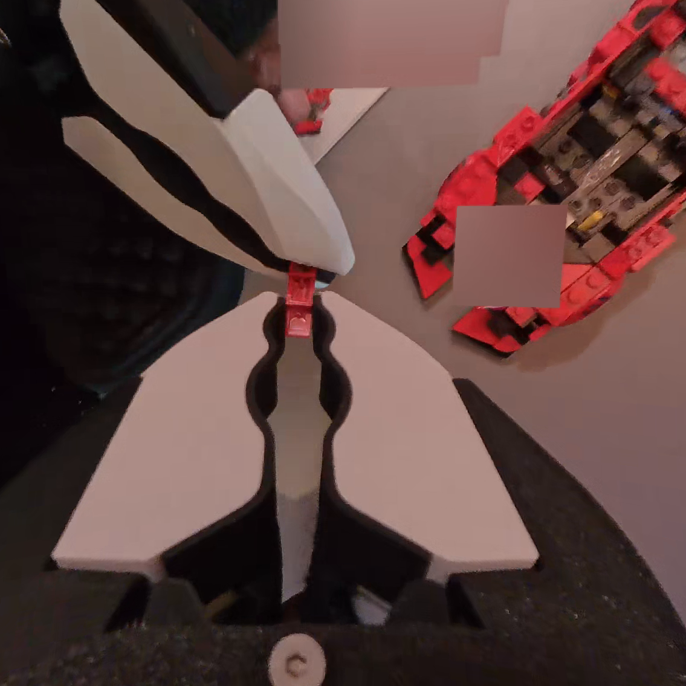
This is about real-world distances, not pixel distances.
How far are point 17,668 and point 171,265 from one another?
0.20 m

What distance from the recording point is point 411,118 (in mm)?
212

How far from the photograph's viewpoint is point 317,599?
23.5cm

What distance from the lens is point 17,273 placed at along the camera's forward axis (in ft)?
0.81

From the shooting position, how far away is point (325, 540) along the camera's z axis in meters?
0.08

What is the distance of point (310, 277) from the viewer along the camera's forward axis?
14.3 cm

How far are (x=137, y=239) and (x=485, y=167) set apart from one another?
0.526 feet

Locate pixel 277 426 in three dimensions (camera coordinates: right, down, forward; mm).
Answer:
(-33, 40, 238)

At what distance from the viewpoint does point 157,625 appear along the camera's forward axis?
0.06m

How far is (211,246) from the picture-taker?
0.15 metres

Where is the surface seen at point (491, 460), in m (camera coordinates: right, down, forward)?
(0.023, 0.018, 0.080)

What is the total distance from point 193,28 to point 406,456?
3.67 inches

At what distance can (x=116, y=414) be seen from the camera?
8.3cm

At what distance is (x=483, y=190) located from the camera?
7.26 inches

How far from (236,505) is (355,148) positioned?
18.8cm

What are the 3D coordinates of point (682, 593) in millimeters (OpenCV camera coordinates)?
(129, 96, 201)

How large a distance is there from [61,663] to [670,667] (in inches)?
2.56
